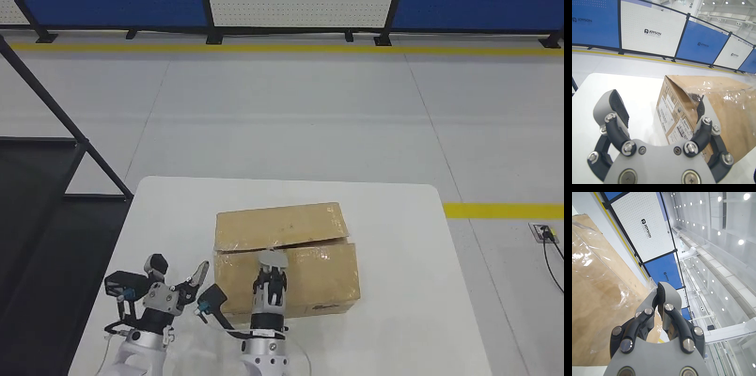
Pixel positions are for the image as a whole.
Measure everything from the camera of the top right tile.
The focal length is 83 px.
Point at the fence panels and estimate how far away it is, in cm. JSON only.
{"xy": [652, 26], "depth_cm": 187.2}
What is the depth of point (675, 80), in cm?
22.2
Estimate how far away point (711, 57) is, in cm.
273.5
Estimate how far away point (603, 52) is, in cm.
199.1
